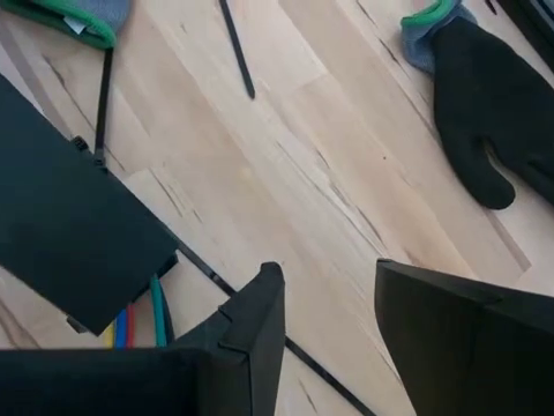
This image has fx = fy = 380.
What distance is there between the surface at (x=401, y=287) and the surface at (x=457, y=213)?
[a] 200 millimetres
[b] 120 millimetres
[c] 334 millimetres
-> a
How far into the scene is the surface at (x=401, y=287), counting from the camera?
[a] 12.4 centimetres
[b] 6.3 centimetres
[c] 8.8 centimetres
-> c
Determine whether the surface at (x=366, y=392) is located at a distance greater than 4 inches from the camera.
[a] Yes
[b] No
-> a
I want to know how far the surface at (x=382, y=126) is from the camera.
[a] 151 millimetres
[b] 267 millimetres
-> b
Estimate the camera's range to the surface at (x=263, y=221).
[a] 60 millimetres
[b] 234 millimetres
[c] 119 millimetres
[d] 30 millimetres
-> b
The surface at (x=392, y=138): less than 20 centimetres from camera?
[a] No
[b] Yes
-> a
